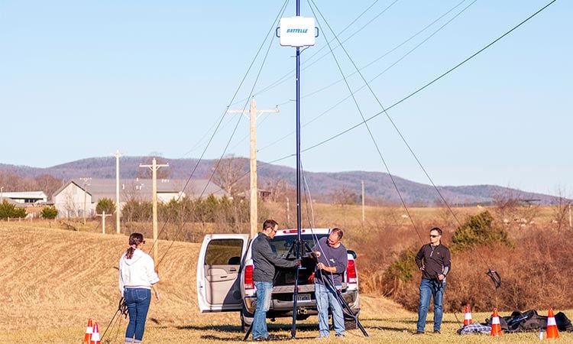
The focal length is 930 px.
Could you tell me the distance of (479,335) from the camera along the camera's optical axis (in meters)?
14.7

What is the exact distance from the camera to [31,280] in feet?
163

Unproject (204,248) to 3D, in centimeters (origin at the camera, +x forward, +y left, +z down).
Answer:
(1869, 165, 152)

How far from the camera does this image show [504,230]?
150ft

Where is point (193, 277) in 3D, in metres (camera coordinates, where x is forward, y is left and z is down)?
(53.84, 5.36, 6.07)

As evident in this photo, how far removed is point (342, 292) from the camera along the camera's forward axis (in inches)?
655

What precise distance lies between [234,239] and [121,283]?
15.4 ft

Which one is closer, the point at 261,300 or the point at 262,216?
the point at 261,300

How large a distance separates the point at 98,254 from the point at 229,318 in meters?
33.0

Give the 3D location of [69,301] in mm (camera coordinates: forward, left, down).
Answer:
(41875, 9733, 5819)

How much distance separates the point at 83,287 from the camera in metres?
47.4

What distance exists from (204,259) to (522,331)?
638cm

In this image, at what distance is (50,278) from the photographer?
5059 cm

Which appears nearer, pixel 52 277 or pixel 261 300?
pixel 261 300

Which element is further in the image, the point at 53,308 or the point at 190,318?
the point at 53,308

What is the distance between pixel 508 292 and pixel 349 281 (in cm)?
2505

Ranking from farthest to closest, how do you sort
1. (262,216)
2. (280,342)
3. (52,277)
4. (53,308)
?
(262,216) → (52,277) → (53,308) → (280,342)

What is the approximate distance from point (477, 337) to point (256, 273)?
3.55 metres

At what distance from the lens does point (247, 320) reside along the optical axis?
17312mm

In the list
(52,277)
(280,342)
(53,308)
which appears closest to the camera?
(280,342)

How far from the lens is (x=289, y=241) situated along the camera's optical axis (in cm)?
1733

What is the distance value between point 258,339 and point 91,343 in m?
2.58

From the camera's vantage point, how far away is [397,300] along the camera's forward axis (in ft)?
148
